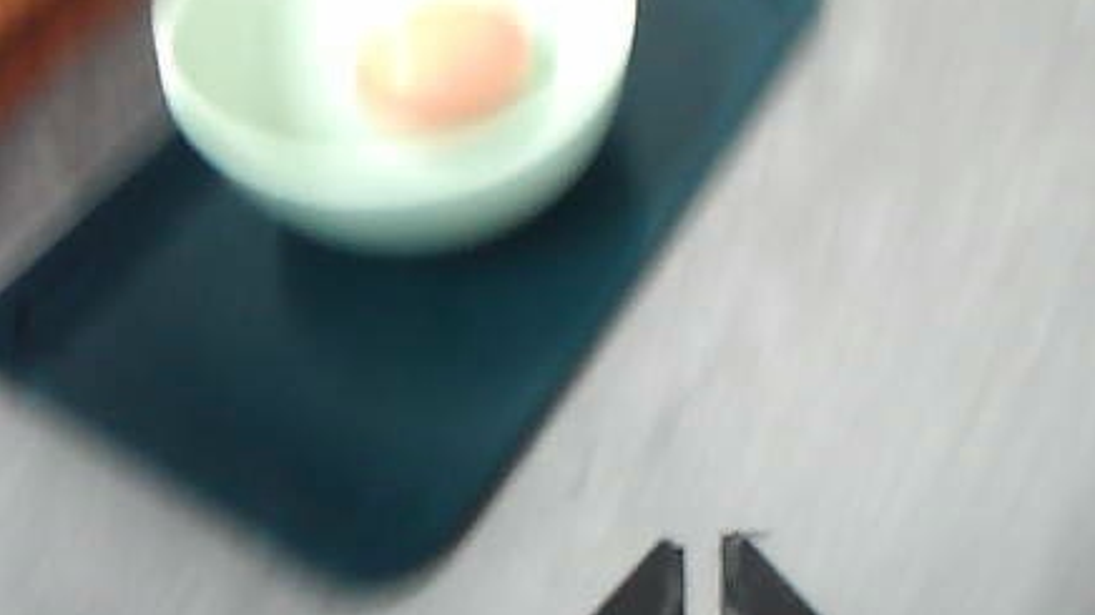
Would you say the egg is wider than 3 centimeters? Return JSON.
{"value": true}

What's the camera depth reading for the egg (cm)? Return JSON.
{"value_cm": 36.2}

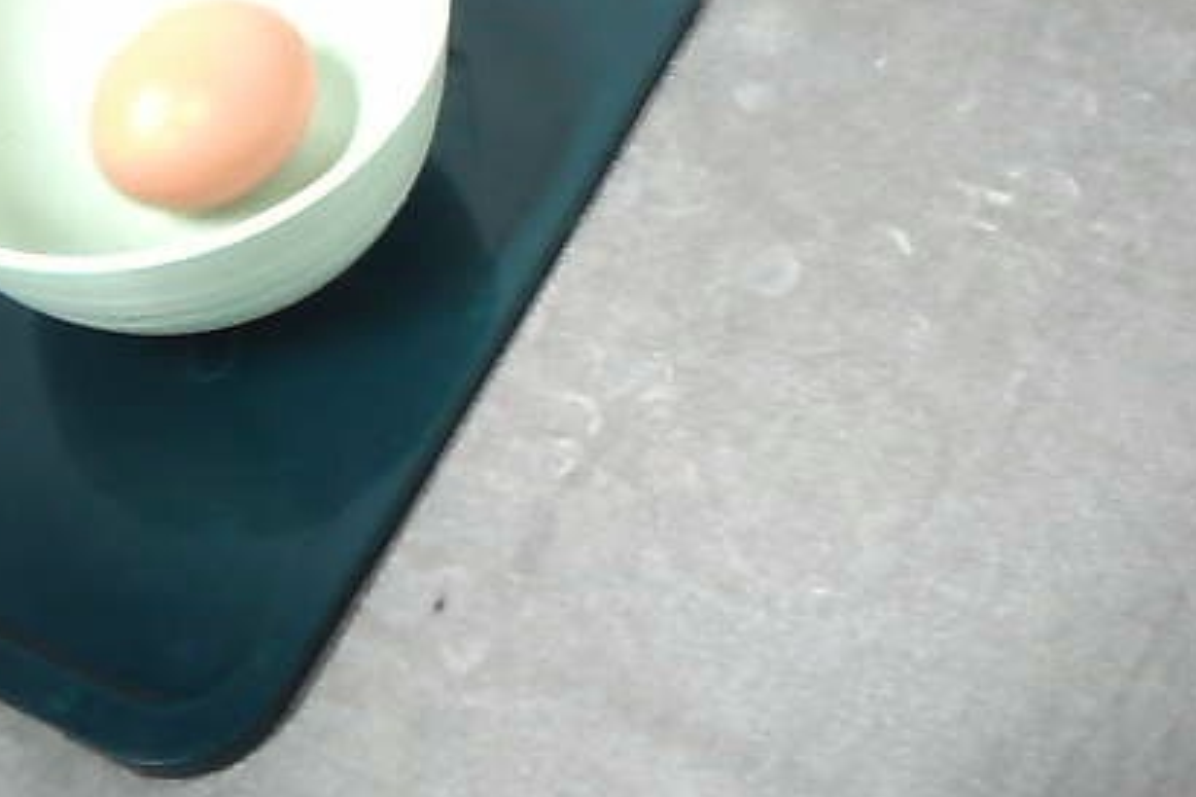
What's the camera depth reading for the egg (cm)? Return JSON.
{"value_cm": 29.9}

